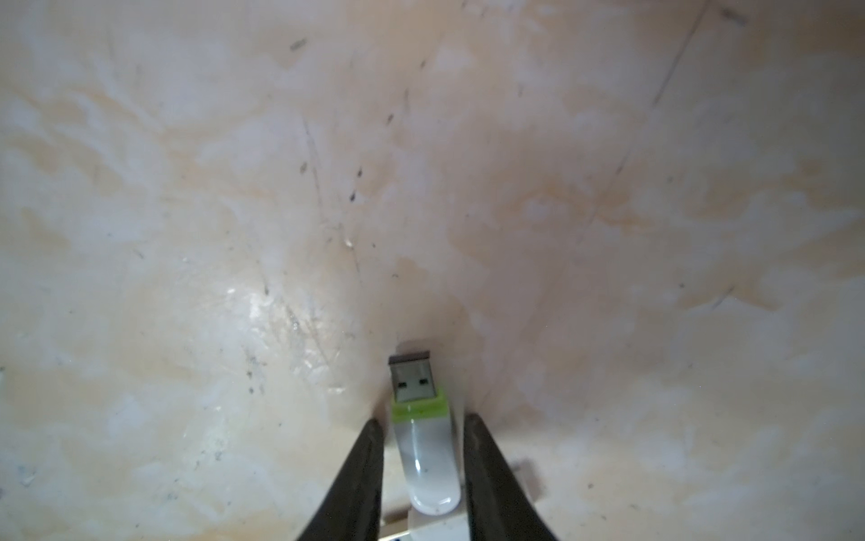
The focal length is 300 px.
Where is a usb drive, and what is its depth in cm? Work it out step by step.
Pixel: (419, 406)
Endpoints: (396, 438), (451, 430)
Span in the image = sqrt((451 - 396)^2 + (438 - 430)^2) = 56 px
Actual span ≈ 1.6 cm
Distance from the camera = focal length * actual span / span in the image = 300 * 1.6 / 56 = 8.6 cm
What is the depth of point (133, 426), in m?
0.095
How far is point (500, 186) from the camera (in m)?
0.074
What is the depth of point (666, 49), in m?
0.066
